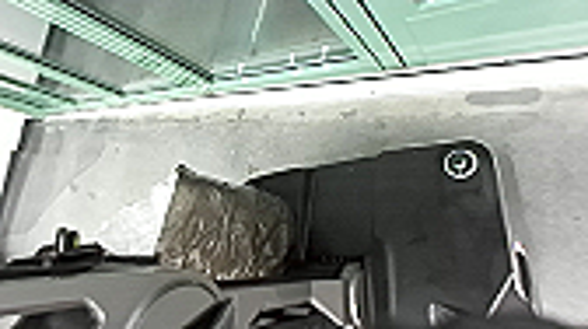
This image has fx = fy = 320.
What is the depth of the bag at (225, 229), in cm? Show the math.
Real size ~ 24.0 cm
Opposite edges: (168, 214), (290, 246)
Size in pixels = sqrt((290 - 168)**2 + (246 - 214)**2) = 126 px
Depth = focal length * real size / size in pixels = 320 * 24.0 / 126 = 61.0 cm
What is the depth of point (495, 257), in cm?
52.4
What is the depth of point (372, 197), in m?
0.69
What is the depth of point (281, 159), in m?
1.15
